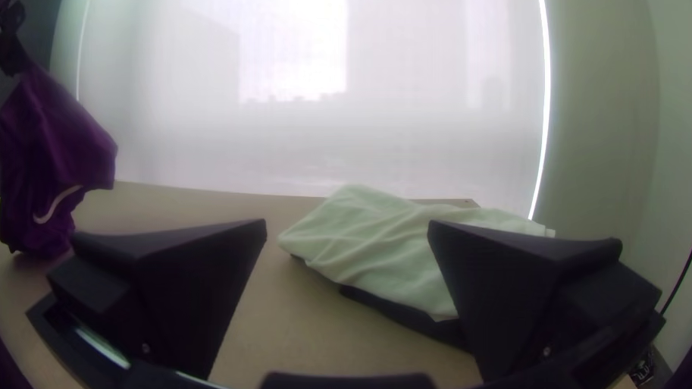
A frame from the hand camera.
Please tell me the depth of the spot at (x=440, y=164) as seen from the camera.
=> 65.3 centimeters
At what distance from the camera does the spot at (x=189, y=159) appear?
=> 68.8 centimeters
Using depth, how far is the spot at (x=272, y=96) from the spot at (x=440, y=164)?
=> 47.4 centimeters
Range to the spot at (x=301, y=60)?
=> 58.4 centimeters
Which of these is closer to the viewer: the spot at (x=466, y=309) or the spot at (x=272, y=96)?
=> the spot at (x=466, y=309)
